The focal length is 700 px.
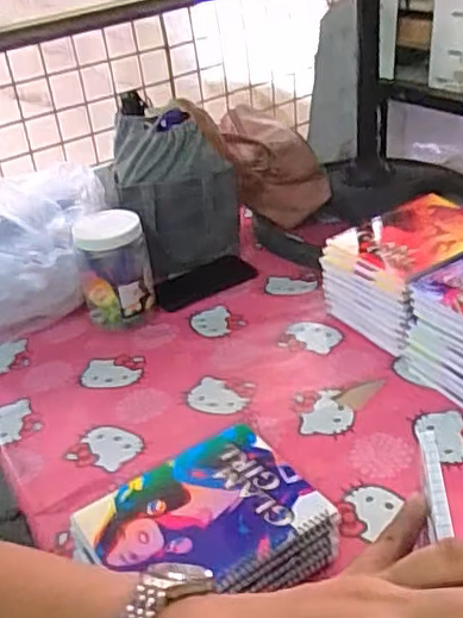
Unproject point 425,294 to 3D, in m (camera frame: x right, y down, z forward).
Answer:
(0.223, -0.017, 0.816)

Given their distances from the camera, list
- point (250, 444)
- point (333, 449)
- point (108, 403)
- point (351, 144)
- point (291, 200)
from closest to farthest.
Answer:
point (250, 444) → point (333, 449) → point (108, 403) → point (291, 200) → point (351, 144)

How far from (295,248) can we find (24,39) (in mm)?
529

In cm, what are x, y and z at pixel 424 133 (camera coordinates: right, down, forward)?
(43.4, -39.5, 158.7)

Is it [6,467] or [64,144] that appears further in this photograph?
[64,144]

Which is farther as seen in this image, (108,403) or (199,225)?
(199,225)

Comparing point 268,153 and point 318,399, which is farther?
point 268,153

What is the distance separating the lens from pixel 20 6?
113.2 centimetres

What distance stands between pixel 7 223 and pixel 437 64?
2.634ft

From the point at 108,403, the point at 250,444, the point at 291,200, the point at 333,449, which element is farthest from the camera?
the point at 291,200

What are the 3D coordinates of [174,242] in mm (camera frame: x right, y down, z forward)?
(-89, -104, 1092)

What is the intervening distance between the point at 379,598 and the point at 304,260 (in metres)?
0.879

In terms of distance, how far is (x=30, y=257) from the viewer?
952mm

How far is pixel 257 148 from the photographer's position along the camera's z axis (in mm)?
1157

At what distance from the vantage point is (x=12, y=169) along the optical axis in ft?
3.495

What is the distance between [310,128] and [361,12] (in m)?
0.242

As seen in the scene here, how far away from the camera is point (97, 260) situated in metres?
0.969

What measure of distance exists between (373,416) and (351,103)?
30.93 inches

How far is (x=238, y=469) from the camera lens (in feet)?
2.267

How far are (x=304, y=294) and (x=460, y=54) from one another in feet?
1.729

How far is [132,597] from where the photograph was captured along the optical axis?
294 mm

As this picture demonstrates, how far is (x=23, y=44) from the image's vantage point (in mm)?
1031

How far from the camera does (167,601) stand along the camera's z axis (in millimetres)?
291
